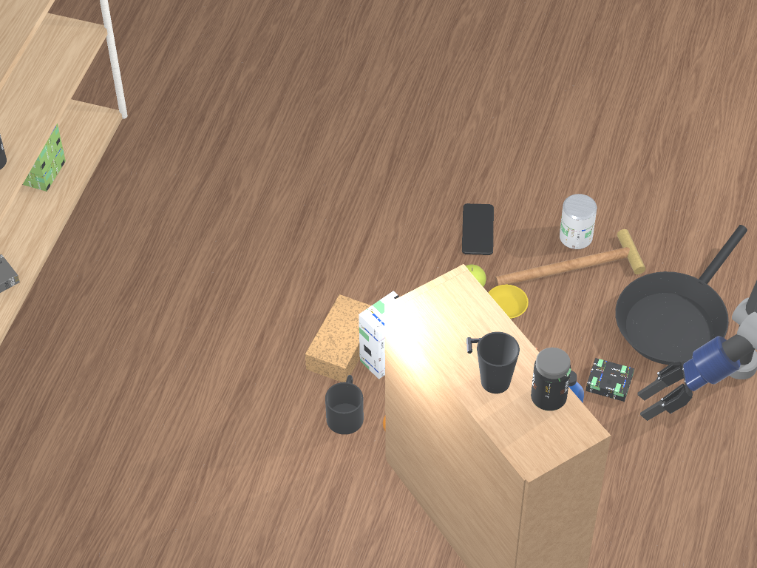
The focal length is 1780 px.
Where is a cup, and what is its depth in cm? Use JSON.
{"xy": [497, 361], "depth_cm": 311.6}
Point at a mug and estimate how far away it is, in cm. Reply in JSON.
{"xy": [344, 407], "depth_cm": 370.1}
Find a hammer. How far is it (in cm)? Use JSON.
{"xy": [580, 262], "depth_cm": 390.7}
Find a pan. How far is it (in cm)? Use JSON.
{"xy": [674, 310], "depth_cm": 384.9}
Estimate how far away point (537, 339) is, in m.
3.809
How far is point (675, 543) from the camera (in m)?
3.505
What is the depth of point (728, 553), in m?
3.491
